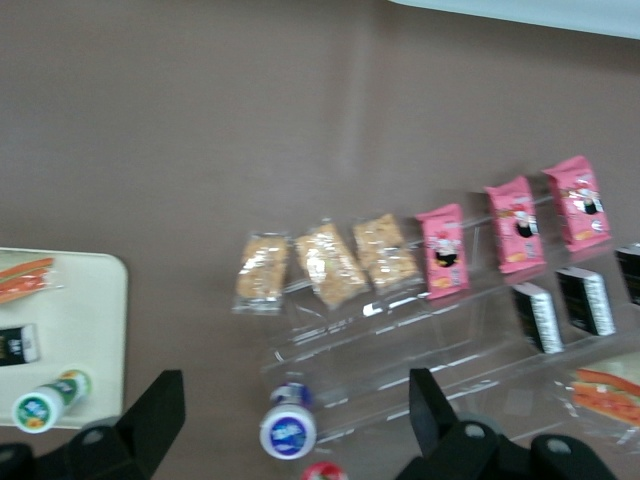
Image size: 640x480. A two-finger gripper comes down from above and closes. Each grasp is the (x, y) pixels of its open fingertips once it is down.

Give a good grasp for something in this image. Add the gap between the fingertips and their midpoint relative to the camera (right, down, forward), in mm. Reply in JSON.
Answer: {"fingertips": [[302, 278], [356, 249]], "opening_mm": 90, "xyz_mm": [7, 34, 563]}

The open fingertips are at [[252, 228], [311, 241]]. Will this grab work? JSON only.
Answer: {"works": false, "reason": "slips"}

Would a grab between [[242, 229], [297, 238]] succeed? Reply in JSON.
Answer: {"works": false, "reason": "slips"}

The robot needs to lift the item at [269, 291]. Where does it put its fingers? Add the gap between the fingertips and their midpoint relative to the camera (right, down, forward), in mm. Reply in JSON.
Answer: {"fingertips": [[236, 267], [291, 276]], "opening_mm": 81, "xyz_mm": [-87, 46, 562]}

